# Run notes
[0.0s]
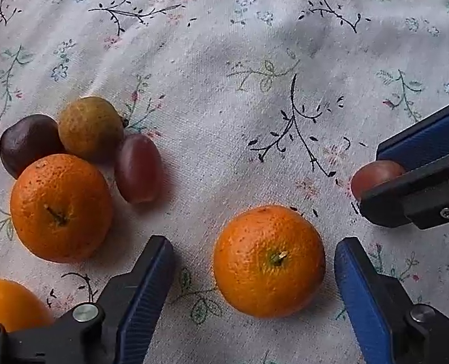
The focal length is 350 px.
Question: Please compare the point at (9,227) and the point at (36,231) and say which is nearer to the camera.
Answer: the point at (36,231)

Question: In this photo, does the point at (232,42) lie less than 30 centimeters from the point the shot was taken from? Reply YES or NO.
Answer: YES

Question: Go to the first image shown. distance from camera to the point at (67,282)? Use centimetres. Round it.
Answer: around 13 centimeters

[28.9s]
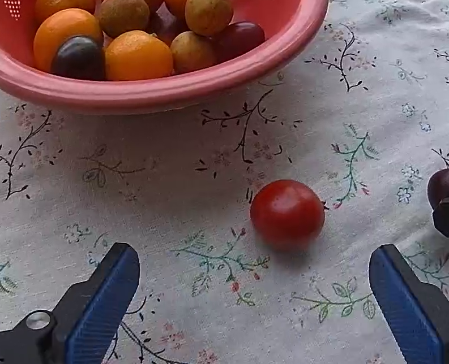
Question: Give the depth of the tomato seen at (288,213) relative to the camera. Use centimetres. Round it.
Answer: around 14 centimeters

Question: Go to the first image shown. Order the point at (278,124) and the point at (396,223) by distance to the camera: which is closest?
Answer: the point at (396,223)

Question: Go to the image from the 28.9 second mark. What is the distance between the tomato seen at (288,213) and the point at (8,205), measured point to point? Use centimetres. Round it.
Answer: around 13 centimeters

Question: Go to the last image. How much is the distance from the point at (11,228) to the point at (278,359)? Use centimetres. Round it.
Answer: around 14 centimeters

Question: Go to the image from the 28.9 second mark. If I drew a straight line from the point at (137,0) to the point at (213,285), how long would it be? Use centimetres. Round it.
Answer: around 14 centimeters

